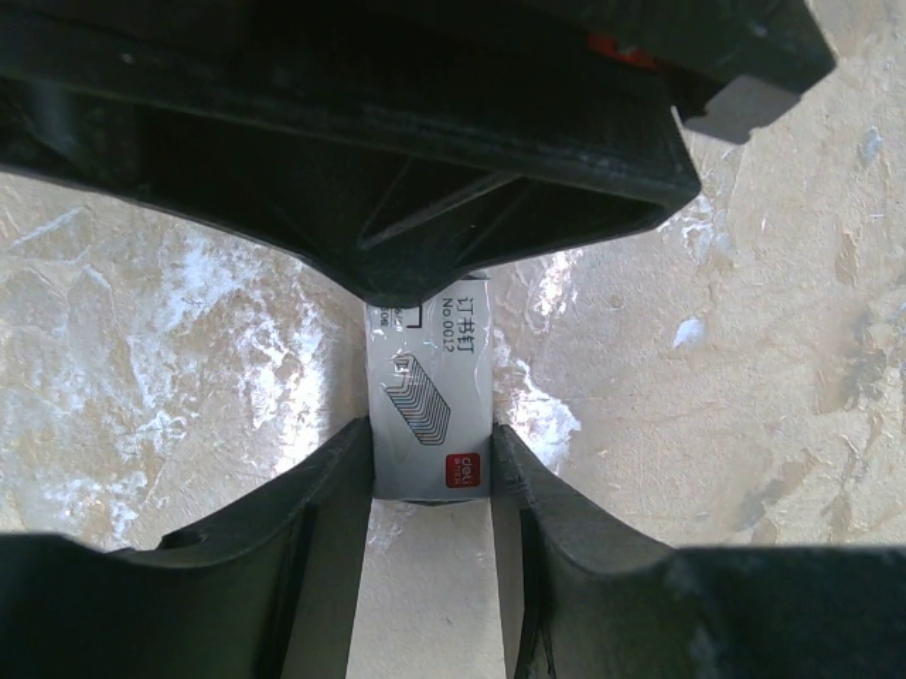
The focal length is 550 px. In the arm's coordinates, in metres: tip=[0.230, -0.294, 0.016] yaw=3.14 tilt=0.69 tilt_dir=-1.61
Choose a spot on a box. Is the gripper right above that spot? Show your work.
Box: at (429, 352)
Where the gripper would land: (431, 435)
Gap right in the picture: about 0.000 m
Gap up in the picture: about 0.024 m
Picture right, in the arm's axes = (cos(yaw), sin(yaw)) = (cos(3.14), sin(3.14)) = (-1.000, 0.002)
Picture up, in the arm's axes = (-sin(yaw), cos(yaw)) = (-0.002, -1.000)
Move = gap right * picture right + gap up * picture up = 0.000 * (-1.000, 0.002) + 0.024 * (-0.002, -1.000) = (0.000, -0.024) m
New position = tip + move = (0.230, -0.294) + (0.000, -0.024) = (0.230, -0.318) m
Length of the move = sqrt(0.000^2 + (-0.024)^2) = 0.024 m
Lined up (within 0.02 m)? 0.024 >= 0.02, so no
